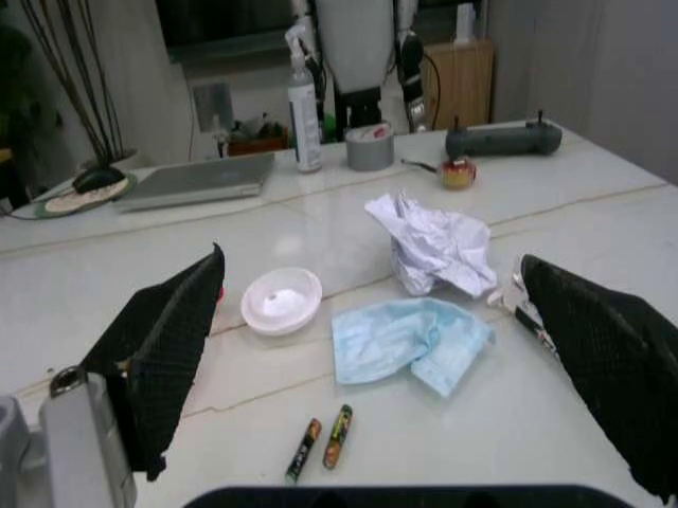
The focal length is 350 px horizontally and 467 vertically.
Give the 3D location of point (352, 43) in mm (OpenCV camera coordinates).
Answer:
(38, -400, 875)

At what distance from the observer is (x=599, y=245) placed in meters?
0.429

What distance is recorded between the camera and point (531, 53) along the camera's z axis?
1.625m

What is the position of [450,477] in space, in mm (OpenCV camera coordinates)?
(80, 118, 240)

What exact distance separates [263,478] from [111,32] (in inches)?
107.39

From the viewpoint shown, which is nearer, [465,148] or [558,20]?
[465,148]

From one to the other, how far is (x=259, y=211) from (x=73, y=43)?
90.29 inches

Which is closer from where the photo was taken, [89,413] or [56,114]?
[89,413]

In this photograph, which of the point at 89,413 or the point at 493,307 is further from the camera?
the point at 493,307

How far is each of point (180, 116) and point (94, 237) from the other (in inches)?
80.08

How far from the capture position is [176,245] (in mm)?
556

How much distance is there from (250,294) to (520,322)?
11.38 inches

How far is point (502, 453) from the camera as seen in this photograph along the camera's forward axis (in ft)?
0.821

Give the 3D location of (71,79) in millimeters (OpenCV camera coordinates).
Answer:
(-1673, -819, 2144)

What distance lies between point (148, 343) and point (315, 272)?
1.234ft

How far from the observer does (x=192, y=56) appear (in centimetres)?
216.8

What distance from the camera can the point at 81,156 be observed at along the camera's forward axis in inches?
98.63

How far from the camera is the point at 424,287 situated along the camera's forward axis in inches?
14.83

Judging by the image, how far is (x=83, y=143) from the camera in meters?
2.498

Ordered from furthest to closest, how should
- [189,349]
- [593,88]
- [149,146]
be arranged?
[149,146]
[593,88]
[189,349]

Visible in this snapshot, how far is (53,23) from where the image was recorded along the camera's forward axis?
6.740 ft

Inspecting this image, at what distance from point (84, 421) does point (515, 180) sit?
64.8 cm

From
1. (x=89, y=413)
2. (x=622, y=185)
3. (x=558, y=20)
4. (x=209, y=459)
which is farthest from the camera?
(x=558, y=20)
